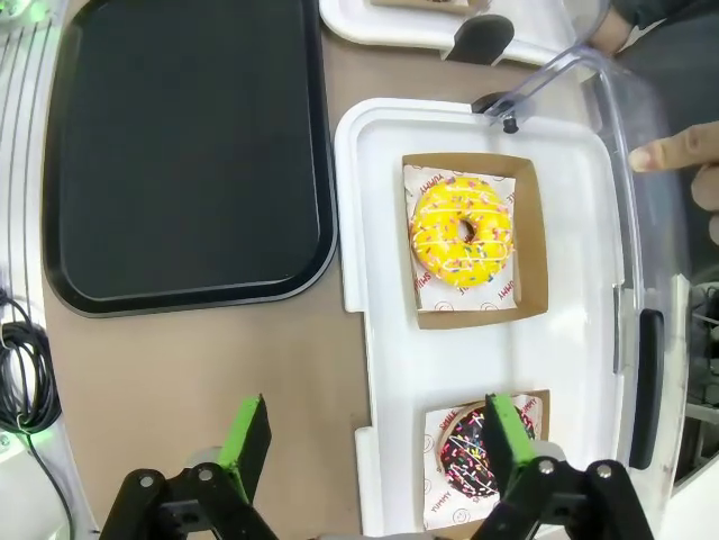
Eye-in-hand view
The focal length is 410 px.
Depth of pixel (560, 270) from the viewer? 38.3 cm
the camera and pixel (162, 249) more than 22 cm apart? Yes
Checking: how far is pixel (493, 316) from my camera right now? 34.6 cm
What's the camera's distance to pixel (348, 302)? 31.6 cm
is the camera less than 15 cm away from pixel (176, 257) No
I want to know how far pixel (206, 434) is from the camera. 31.8 cm
